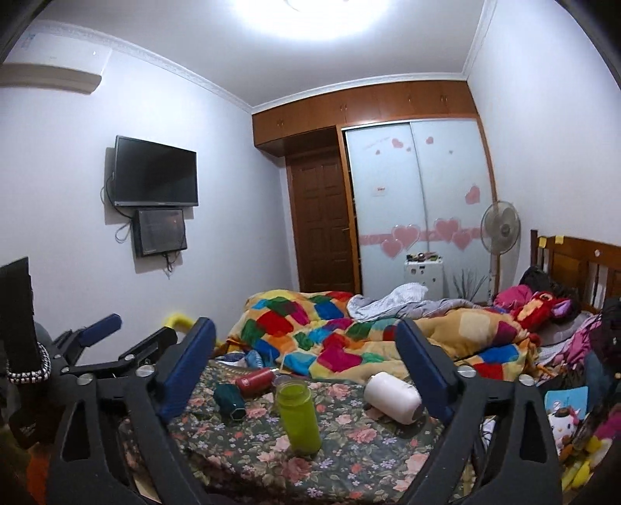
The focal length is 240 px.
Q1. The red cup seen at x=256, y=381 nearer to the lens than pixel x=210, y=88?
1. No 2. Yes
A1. 2

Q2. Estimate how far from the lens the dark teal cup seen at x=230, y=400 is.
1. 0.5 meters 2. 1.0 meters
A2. 1

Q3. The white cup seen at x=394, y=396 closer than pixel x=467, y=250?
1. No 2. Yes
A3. 2

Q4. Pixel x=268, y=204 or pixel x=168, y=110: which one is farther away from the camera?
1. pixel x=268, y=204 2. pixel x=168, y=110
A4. 1

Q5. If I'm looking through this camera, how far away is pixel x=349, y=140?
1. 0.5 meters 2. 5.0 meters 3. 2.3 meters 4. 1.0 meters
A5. 3

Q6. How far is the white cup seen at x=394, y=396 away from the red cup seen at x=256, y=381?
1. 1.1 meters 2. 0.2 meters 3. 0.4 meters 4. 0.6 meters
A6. 3

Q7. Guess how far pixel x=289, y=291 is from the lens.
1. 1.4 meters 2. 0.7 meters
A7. 1

